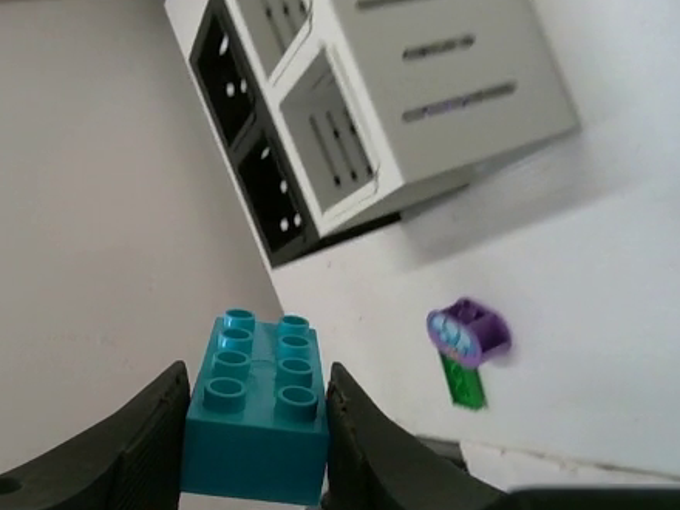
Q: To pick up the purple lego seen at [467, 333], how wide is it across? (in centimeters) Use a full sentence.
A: The real-world width of the purple lego seen at [467, 333] is close to 5.7 cm.
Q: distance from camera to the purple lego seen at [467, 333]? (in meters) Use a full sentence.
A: From the lens, the purple lego seen at [467, 333] is about 0.461 m away.
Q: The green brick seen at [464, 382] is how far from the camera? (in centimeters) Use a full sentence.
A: The green brick seen at [464, 382] has a depth from the camera of 52.9 cm.
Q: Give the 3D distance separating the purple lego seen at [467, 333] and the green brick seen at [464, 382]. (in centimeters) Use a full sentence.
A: The purple lego seen at [467, 333] and the green brick seen at [464, 382] are 8.4 cm apart.
